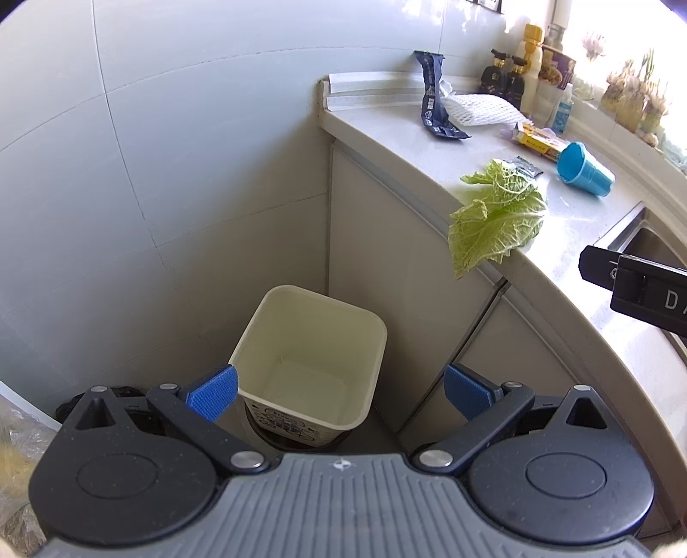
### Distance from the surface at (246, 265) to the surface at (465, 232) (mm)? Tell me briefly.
Measured point to point, the surface at (465, 232) and the surface at (246, 265) are 495 millimetres apart.

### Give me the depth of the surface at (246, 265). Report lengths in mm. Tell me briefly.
Relative to the camera, the surface at (246, 265) sits at a depth of 652 millimetres.

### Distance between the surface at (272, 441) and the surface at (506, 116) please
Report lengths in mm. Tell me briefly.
A string stretched from the surface at (272, 441) to the surface at (506, 116) would measure 825 millimetres.

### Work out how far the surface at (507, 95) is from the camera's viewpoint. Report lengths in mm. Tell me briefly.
In this image, the depth of the surface at (507, 95) is roughly 573 millimetres.

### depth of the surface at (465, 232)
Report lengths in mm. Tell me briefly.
Along the camera's viewing axis, the surface at (465, 232) is 278 millimetres out.

